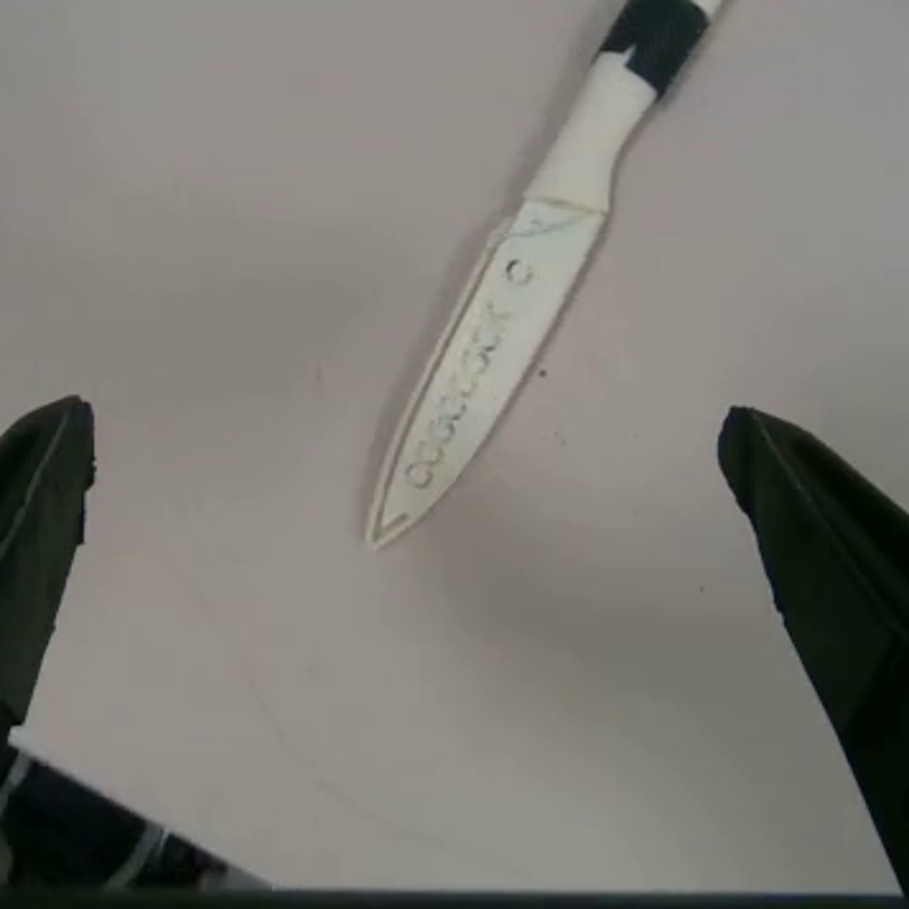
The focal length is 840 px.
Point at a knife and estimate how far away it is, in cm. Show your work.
Location: (538, 248)
Edge pixels: (489, 239), (573, 282)
Size in the image = √((573 − 489)² + (282 − 239)²) = 94 px
Real size ≈ 2.7 cm
Distance = focal length × real size ÷ size in the image = 840 × 2.7 ÷ 94 = 24.1 cm
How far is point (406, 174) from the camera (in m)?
0.252
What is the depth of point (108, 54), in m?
0.262
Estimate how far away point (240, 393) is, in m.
0.246
